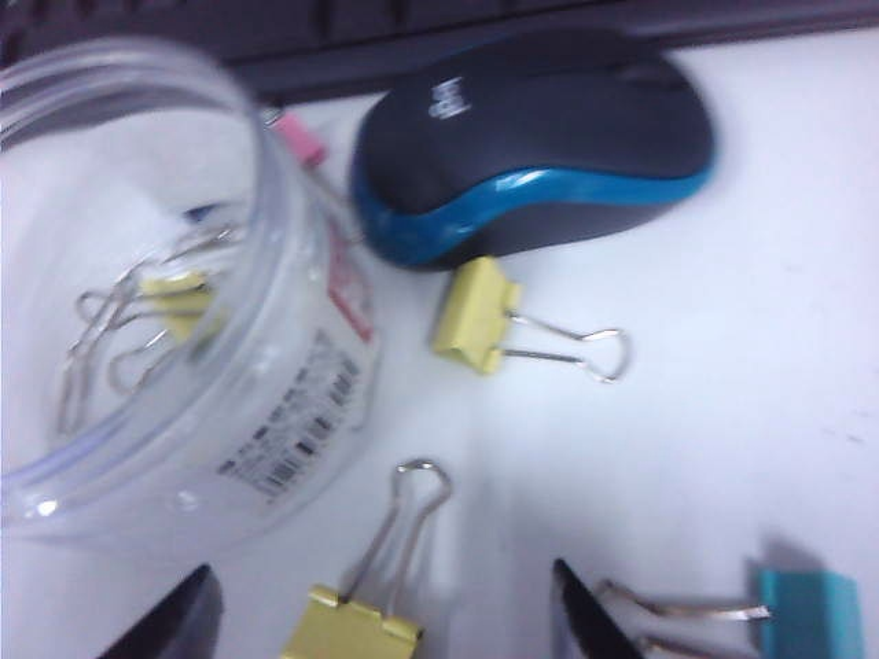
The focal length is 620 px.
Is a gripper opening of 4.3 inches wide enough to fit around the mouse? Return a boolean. True
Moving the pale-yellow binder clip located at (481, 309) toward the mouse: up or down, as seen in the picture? Up.
